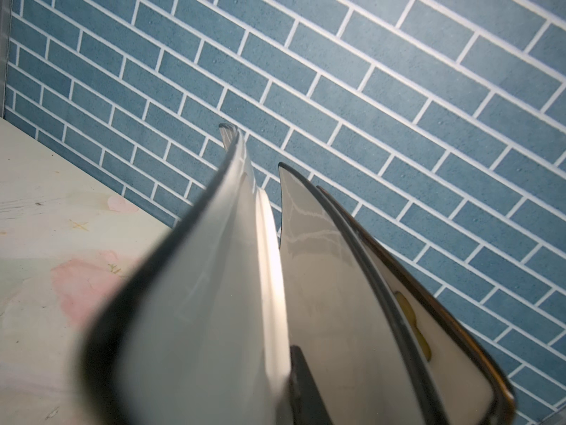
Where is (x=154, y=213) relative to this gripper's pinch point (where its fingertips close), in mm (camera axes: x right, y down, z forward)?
(-257, -51, 384)

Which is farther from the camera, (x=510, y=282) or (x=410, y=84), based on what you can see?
(x=510, y=282)

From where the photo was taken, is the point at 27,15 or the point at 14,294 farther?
the point at 27,15

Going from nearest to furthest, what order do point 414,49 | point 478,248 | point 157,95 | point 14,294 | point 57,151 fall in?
point 14,294 → point 414,49 → point 478,248 → point 157,95 → point 57,151

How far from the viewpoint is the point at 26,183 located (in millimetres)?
345

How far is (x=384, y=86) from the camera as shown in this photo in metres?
0.37

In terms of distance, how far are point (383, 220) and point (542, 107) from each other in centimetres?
23.8

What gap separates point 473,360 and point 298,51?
39.8 cm

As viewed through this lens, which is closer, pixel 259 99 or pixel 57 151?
pixel 259 99

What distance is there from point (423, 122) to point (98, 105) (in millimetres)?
564

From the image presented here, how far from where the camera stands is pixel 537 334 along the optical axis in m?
0.41

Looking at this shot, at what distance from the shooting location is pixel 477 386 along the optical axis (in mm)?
90

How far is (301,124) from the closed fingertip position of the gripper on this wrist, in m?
0.36

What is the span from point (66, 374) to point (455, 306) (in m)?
0.53

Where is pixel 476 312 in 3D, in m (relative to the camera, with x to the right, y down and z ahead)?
(0.327, 0.158, 0.418)

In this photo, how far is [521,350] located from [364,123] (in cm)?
45.0

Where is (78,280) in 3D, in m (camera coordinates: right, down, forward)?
(-0.241, 0.075, 0.264)

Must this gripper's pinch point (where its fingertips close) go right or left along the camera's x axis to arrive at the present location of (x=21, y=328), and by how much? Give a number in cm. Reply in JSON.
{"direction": "left", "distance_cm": 23.1}

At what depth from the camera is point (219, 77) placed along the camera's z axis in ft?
1.31

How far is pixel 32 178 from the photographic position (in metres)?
0.36

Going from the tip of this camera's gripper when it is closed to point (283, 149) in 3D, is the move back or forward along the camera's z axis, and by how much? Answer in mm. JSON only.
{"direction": "forward", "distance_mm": 316}

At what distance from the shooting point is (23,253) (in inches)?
10.07

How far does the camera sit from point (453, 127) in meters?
0.36

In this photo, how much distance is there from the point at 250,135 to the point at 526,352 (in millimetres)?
584

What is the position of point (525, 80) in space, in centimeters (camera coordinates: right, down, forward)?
(31.6, -16.2, 34.1)

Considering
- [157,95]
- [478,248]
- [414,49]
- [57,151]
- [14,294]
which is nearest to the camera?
[14,294]

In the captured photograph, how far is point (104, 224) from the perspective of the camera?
0.36 m
